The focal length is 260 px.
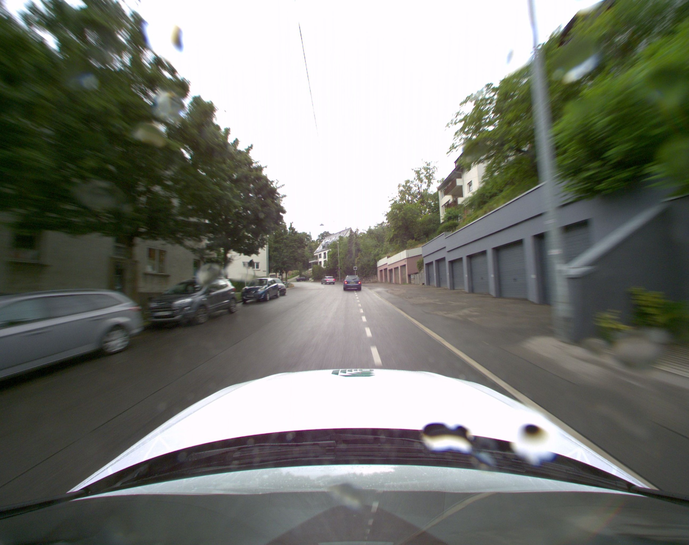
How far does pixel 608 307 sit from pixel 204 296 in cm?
1158

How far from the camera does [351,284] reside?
940 inches

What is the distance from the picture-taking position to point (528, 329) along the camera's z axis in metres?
5.74

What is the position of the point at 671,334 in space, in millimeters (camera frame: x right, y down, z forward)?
(6417, 1249, 5132)

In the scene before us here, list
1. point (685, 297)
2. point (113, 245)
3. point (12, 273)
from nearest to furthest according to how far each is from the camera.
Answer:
point (685, 297) < point (12, 273) < point (113, 245)

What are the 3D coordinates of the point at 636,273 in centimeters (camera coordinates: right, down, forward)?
(615, 5, 552)

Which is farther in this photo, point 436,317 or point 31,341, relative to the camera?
point 436,317

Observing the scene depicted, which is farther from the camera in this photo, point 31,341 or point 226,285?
point 226,285

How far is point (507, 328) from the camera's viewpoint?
6.09 m

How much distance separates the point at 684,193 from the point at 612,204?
185cm

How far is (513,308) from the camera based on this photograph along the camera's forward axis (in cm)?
878

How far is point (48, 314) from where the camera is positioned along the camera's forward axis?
469 centimetres

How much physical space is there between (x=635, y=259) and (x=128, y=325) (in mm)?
11544

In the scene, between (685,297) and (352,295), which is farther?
(352,295)

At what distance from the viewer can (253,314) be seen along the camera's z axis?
34.8 ft

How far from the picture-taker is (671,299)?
211 inches

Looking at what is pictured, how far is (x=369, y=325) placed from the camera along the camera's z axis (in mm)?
7508

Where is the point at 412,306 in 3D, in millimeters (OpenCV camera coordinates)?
(2740, 1518, 11190)

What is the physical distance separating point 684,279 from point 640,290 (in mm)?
876

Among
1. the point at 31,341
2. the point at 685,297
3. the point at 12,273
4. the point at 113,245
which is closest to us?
the point at 31,341

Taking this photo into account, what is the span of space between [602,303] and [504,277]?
25.9ft

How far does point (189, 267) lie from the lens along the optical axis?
1883 cm

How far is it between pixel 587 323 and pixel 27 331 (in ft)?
32.2
